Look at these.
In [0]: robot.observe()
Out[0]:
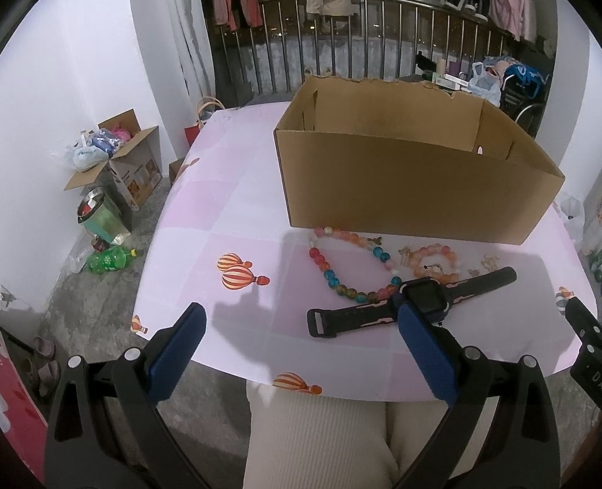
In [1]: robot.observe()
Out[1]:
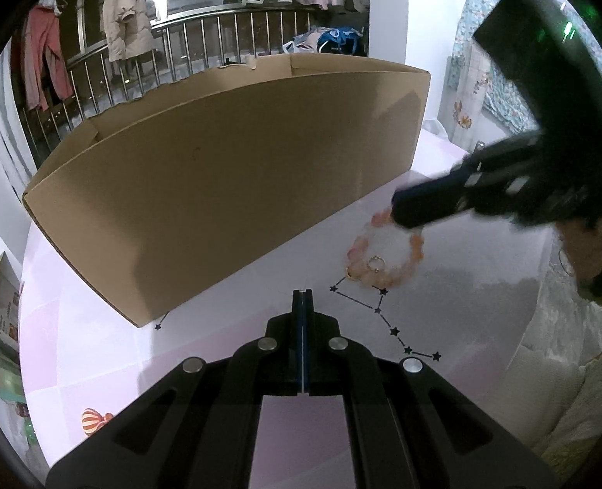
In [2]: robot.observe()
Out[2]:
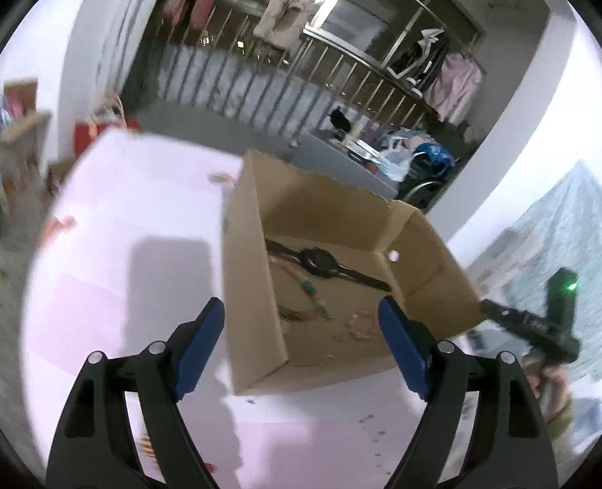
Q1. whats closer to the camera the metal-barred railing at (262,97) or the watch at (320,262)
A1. watch

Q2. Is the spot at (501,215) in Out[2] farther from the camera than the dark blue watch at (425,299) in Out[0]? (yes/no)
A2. yes

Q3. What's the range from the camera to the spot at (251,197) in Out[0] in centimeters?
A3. 30.5

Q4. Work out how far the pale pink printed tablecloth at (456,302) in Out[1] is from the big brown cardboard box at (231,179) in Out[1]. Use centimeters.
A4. 16.1

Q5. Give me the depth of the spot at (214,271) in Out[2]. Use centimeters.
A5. 25.3

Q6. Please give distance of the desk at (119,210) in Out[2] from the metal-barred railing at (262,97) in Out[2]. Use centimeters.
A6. 198.8

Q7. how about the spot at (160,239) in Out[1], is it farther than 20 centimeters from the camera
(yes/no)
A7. no

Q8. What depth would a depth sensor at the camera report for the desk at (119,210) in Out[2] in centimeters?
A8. 23.8

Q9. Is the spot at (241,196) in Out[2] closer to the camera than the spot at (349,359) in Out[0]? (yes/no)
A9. no

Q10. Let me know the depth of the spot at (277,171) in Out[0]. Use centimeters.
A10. 33.5

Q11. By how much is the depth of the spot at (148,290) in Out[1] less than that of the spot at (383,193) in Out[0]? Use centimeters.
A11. 8.7

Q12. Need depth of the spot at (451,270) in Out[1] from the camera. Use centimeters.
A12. 15.3

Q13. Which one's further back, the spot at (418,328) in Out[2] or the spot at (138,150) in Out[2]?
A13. spot at (138,150) in Out[2]

